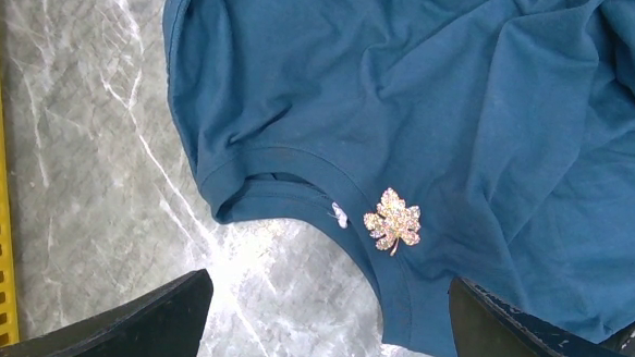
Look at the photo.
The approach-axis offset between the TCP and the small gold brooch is 5 inches.
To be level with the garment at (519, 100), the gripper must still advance 6 inches.
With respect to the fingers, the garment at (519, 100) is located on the right.
